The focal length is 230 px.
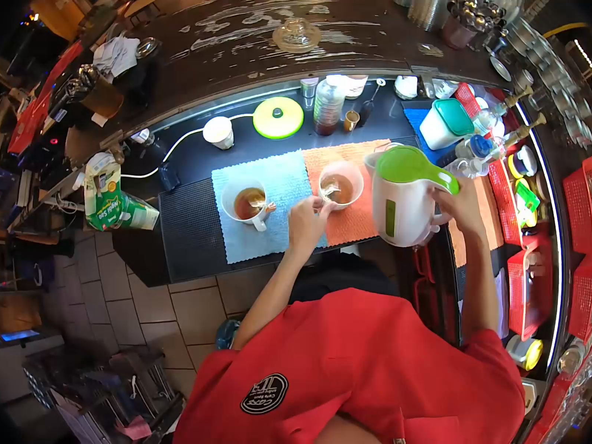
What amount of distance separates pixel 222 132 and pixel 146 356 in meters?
1.96

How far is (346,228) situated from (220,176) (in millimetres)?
407

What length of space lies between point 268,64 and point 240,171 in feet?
1.18

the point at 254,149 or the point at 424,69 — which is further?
the point at 254,149

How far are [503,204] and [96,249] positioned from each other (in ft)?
9.52

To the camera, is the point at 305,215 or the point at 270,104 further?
the point at 270,104

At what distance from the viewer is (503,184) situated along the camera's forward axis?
0.57 m

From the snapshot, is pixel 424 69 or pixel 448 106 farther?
pixel 448 106

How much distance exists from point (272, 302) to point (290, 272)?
0.07 meters

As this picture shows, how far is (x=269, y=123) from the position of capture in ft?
2.17

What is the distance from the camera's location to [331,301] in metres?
0.37

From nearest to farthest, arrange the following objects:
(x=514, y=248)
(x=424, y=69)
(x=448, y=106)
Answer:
1. (x=424, y=69)
2. (x=448, y=106)
3. (x=514, y=248)

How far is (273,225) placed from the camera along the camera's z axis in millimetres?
630

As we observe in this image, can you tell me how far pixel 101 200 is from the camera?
1.283 ft

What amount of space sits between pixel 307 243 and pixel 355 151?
0.36 metres

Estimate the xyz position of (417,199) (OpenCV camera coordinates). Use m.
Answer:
(0.216, -0.040, 0.365)

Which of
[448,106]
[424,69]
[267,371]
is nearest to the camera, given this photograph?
[267,371]

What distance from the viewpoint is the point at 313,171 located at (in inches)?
25.41

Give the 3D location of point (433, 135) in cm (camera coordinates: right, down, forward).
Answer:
(44.8, -28.5, 60.5)

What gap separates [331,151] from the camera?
0.66 m

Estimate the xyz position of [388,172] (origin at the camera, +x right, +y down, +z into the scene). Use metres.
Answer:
(0.159, -0.086, 0.363)

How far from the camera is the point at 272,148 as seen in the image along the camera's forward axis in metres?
0.68

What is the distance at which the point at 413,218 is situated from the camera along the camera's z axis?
1.319 ft
